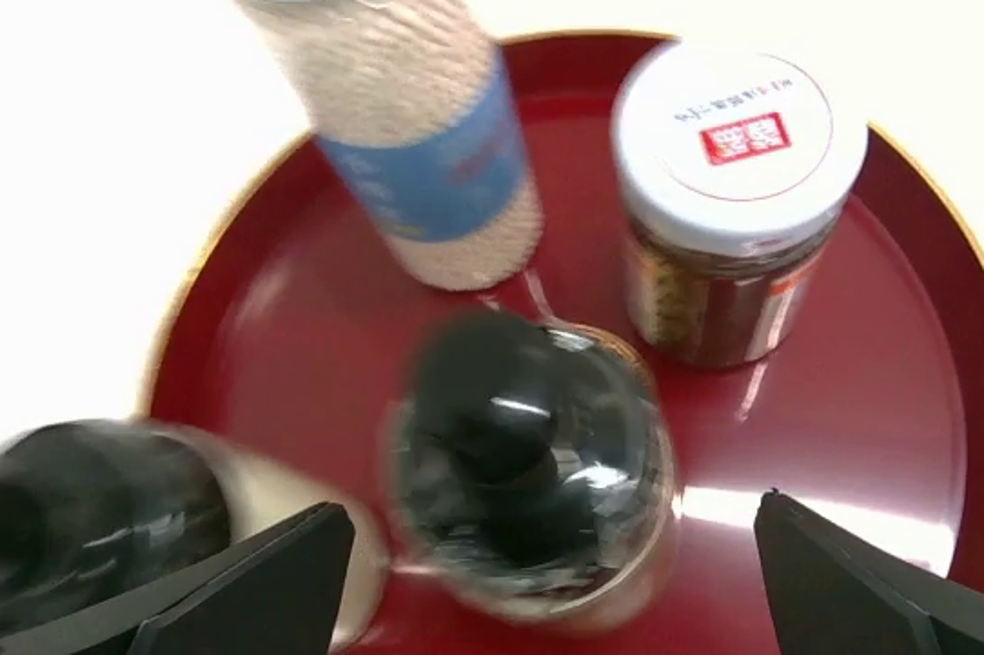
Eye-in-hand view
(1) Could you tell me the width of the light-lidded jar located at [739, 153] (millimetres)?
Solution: 58 mm
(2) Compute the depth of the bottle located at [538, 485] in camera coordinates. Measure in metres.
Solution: 0.138 m
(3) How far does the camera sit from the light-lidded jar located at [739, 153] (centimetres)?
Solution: 17.3 cm
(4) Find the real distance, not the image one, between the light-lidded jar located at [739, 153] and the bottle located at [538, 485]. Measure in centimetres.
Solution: 9.7 cm
